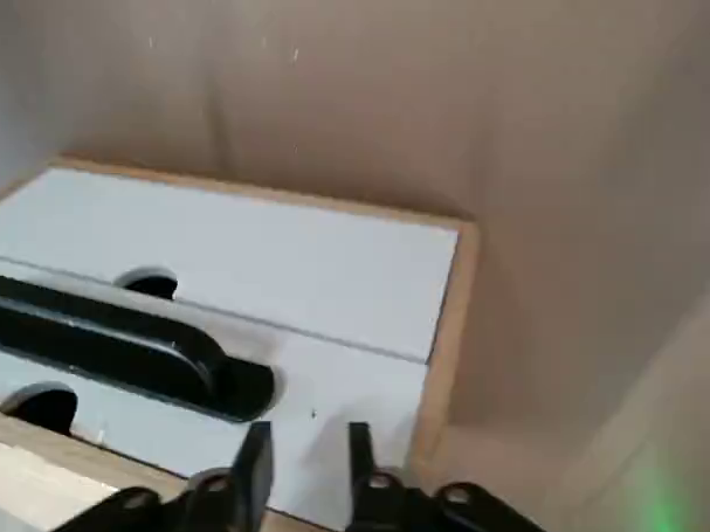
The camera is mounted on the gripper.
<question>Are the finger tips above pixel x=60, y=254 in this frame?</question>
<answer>No.</answer>
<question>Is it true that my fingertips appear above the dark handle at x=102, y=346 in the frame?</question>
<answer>No.</answer>
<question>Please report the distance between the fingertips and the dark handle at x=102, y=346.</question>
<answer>That's about 0.119 metres.</answer>
